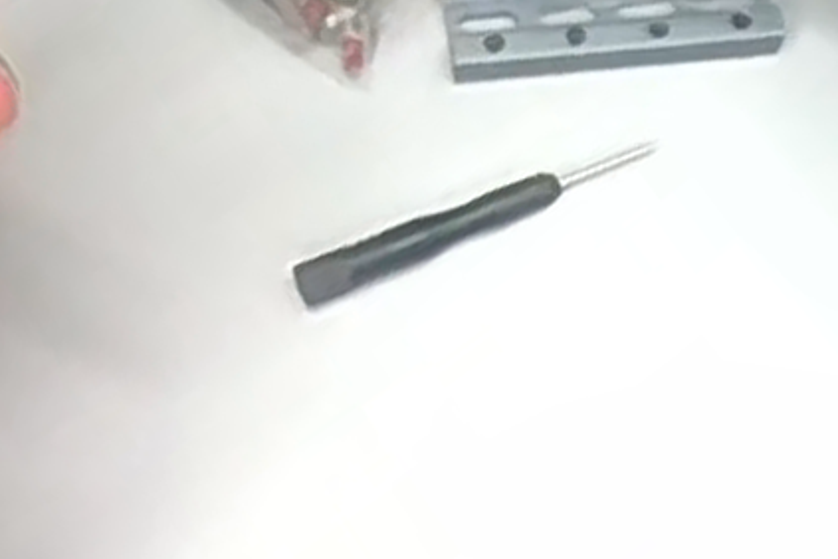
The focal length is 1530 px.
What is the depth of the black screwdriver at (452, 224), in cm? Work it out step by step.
Edges: (295, 290), (656, 146)
Real size across the line of sight ≈ 7.2 cm
Apparent size = √((656 − 295)² + (290 − 146)²) = 389 px
Distance = focal length × real size ÷ apparent size = 1530 × 7.2 ÷ 389 = 28.3 cm
